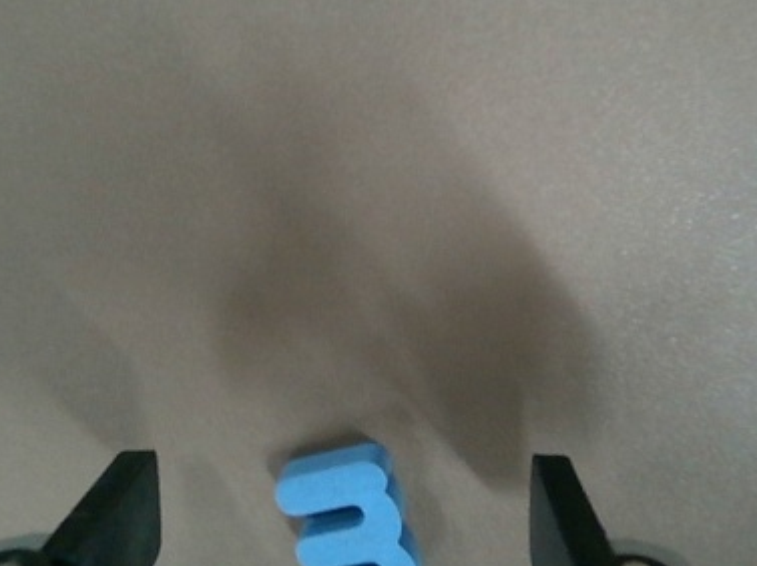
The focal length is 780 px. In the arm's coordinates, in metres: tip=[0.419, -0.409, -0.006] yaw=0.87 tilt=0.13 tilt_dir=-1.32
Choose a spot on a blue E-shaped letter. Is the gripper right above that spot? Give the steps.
Blue E-shaped letter: pixel (348, 532)
Where the gripper would land: (343, 511)
Offset right in the picture ≈ 0.001 m
Offset up in the picture ≈ -0.002 m
Picture right, in the arm's axes = (cos(yaw), sin(yaw)) = (cos(0.87), sin(0.87)) = (0.645, 0.764)
Picture up, in the arm's axes = (-sin(yaw), cos(yaw)) = (-0.764, 0.645)
Move = offset right × picture right + offset up × picture up = 0.001 × (0.645, 0.764) + (-0.002) × (-0.764, 0.645) = (0.002, -0.001) m
Goal = tip + move = (0.419, -0.409) + (0.002, -0.001) = (0.421, -0.410) m
Length of the move = √(0.002² + (-0.001)²) = 0.002 m
Lined up (within 0.02 m)? 0.002 < 0.02, so yes
